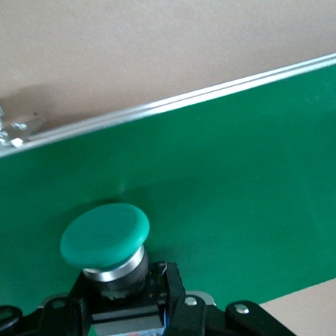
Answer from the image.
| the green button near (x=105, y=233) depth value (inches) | 5.0 |
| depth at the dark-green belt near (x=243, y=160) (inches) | 6.1 |
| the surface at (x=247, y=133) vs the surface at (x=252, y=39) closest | surface at (x=247, y=133) |
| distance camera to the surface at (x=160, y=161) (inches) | 5.7 |
